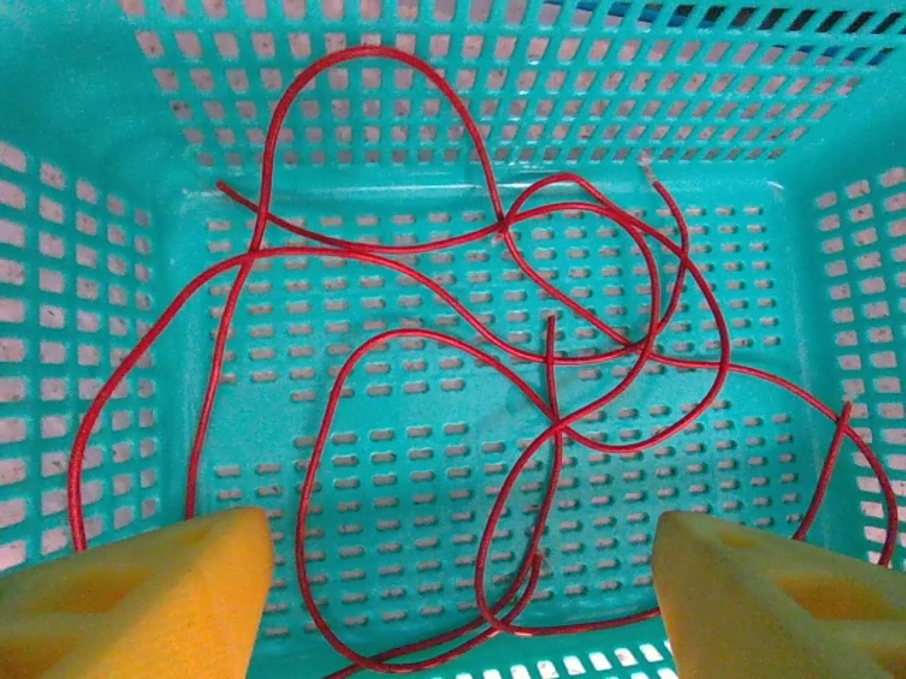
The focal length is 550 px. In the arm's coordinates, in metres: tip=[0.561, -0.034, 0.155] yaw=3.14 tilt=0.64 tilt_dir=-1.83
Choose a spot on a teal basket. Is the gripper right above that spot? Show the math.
Teal basket: at (766, 109)
Spot straight below the gripper: (402, 469)
Gap right in the picture ≈ 0.137 m
Gap up in the picture ≈ 0.140 m
Picture right, in the arm's axes = (cos(yaw), sin(yaw)) = (cos(3.14), sin(3.14)) = (-1.000, 0.002)
Picture up, in the arm's axes = (-sin(yaw), cos(yaw)) = (-0.002, -1.000)
Move = gap right · picture right + gap up · picture up = 0.137 · (-1.000, 0.002) + 0.140 · (-0.002, -1.000) = (-0.137, -0.140) m
Target = tip + move = (0.561, -0.034) + (-0.137, -0.140) = (0.424, -0.174) m
Length of the move = √((-0.137)² + (-0.140)²) = 0.196 m
Lined up (within 0.02 m)? 0.196 ≥ 0.02, so no
